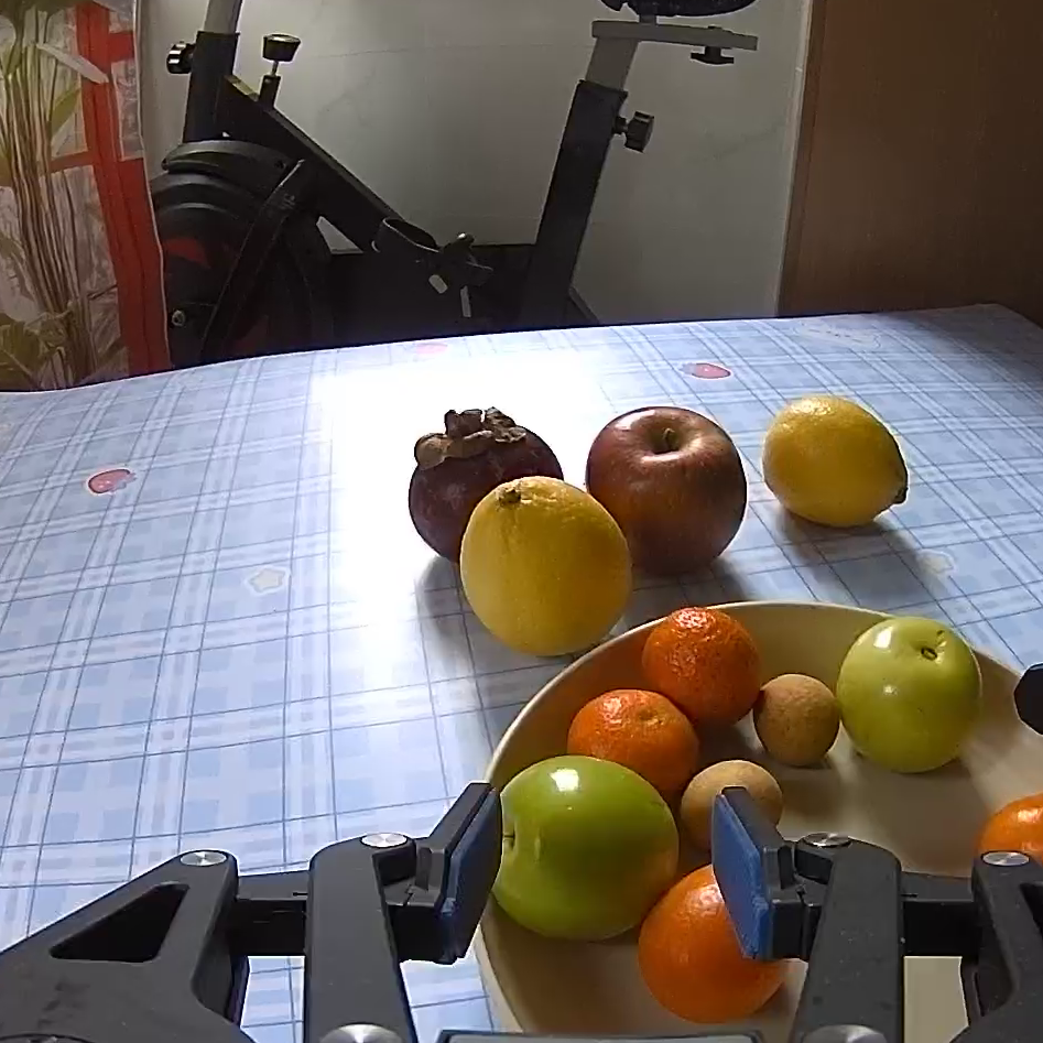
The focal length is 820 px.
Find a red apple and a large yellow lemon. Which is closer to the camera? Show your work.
Red apple: at (666, 487), depth ≈ 29.3 cm
Large yellow lemon: at (544, 567), depth ≈ 25.4 cm
Comparison: 25.4 < 29.3
Answer: large yellow lemon
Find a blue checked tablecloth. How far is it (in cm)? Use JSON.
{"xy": [123, 633], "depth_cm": 29.0}
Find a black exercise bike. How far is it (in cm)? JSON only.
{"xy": [329, 182], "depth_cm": 100.7}
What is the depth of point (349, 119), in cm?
119.8
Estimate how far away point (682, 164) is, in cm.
120.5
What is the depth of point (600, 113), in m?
0.90
